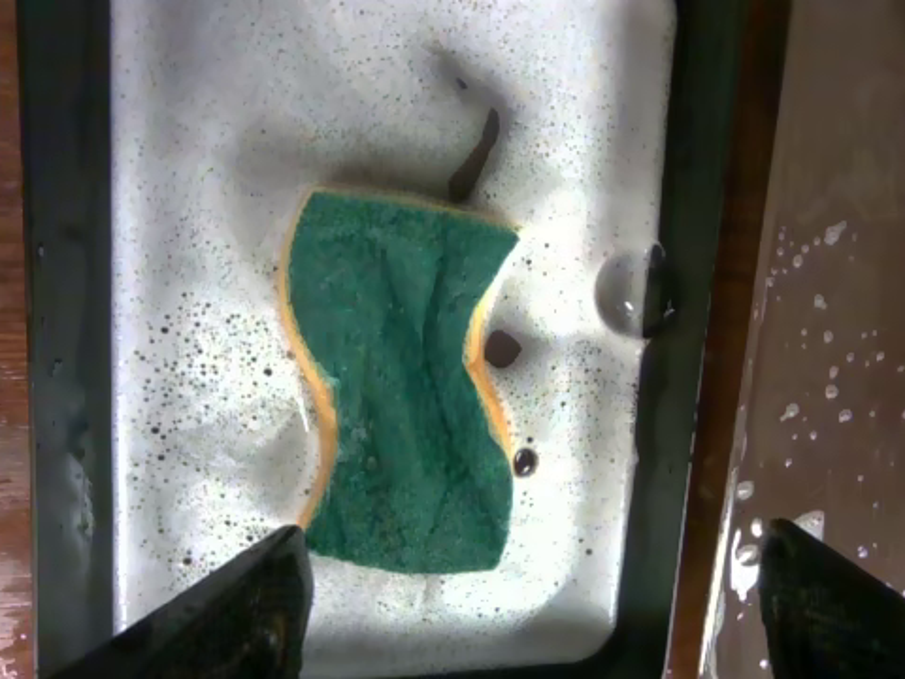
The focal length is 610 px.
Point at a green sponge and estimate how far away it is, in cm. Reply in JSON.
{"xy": [396, 378], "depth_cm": 18.2}
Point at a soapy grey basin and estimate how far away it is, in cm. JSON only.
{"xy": [65, 340], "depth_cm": 16.2}
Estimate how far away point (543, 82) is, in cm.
20.7
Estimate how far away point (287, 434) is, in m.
0.202
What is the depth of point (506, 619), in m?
0.230
